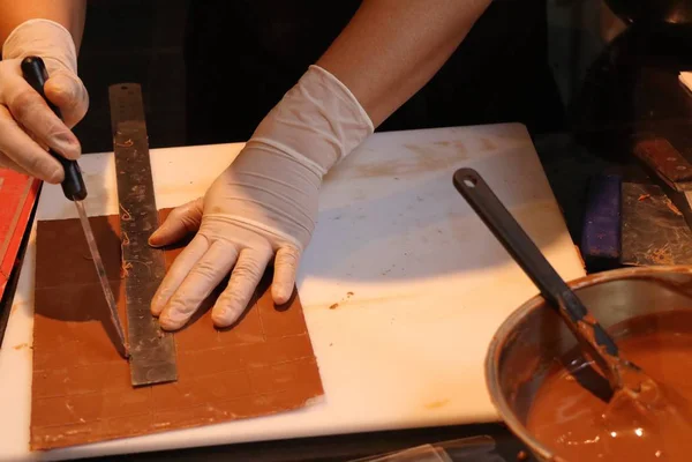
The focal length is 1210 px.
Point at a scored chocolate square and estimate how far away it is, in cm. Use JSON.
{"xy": [203, 354], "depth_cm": 89.3}
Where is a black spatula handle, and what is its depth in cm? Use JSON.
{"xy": [525, 252], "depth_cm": 80.5}
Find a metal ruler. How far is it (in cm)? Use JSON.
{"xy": [136, 238], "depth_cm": 99.2}
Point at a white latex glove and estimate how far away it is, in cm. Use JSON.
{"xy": [261, 205], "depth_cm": 98.2}
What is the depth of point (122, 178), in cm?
104.2
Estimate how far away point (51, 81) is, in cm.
90.8
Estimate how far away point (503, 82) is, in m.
1.22
